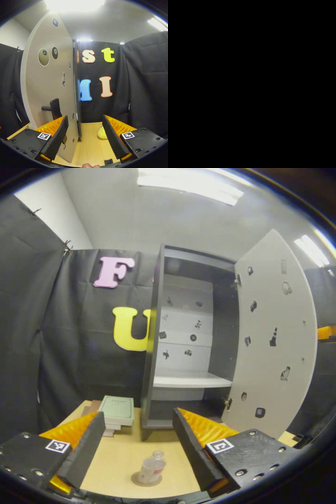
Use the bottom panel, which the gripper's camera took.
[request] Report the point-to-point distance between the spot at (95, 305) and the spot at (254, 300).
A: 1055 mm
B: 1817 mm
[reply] A
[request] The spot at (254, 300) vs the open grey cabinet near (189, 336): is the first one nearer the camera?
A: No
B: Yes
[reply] B
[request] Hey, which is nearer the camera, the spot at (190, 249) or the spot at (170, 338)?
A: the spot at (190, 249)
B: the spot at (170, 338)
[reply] A
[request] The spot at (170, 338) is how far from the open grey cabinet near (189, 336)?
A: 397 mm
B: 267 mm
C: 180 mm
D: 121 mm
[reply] D
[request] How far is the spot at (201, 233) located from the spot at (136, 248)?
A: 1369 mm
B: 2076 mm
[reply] A
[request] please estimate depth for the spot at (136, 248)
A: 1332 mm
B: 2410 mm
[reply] B
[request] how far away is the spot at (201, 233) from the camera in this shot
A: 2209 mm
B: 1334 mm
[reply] A
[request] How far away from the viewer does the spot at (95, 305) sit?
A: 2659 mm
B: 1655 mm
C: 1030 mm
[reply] C
